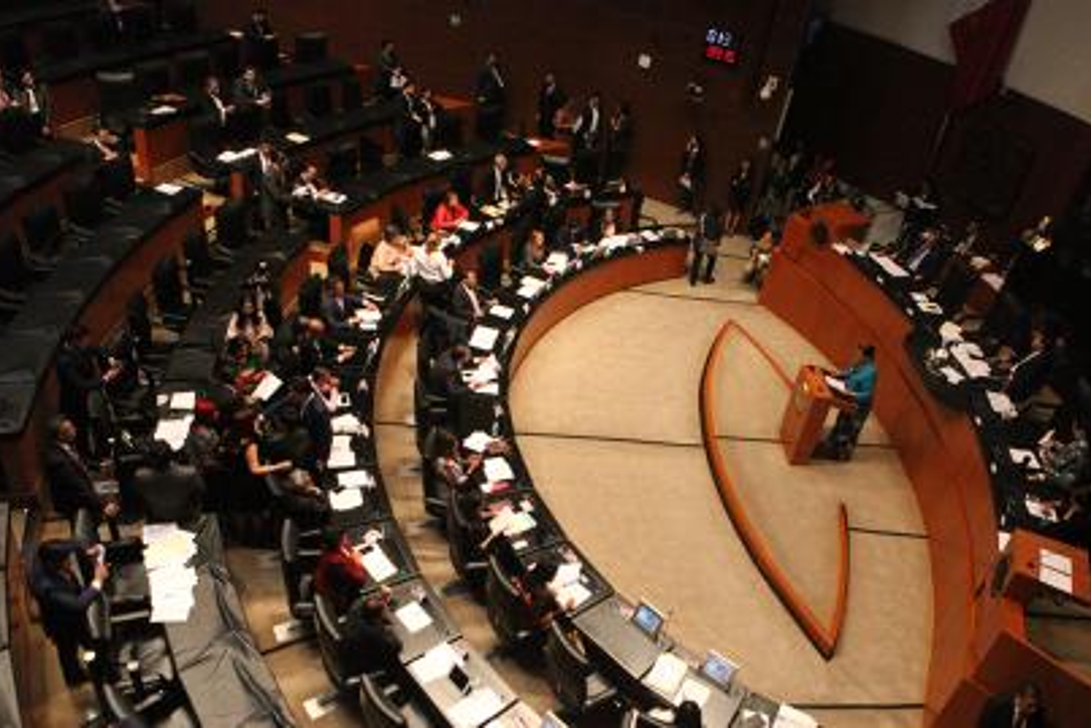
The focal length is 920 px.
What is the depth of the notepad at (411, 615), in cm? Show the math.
Opposite edges: (401, 605), (422, 630)
True span ≈ 24.7 cm
Span in pixels = √((422 − 401)² + (630 − 605)²) = 33 px
Depth = focal length × true span / span in pixels = 920 × 24.7 / 33 = 688.6 cm
